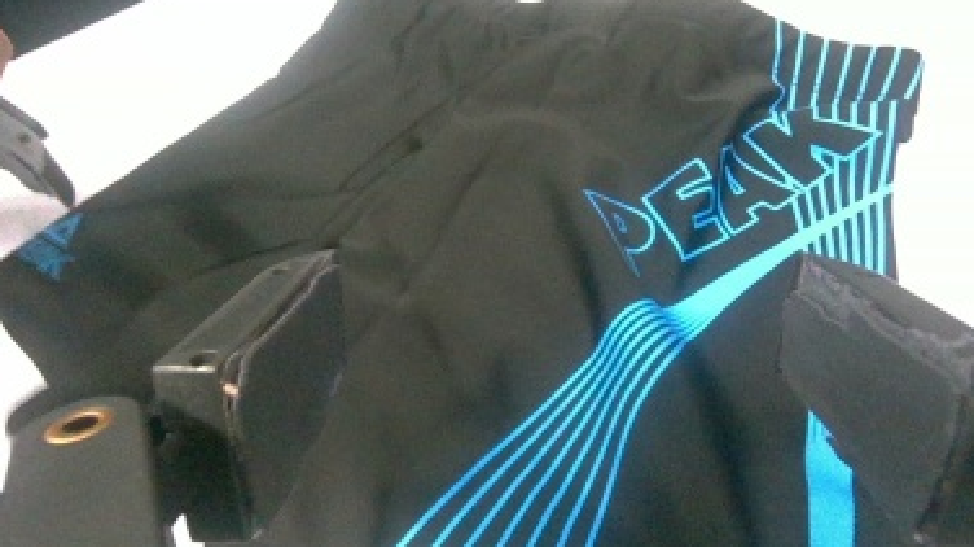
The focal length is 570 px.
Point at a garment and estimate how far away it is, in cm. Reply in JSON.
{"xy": [560, 162], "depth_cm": 26.3}
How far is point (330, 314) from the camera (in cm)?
8.7
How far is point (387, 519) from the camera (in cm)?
17.8
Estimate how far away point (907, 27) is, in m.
0.299
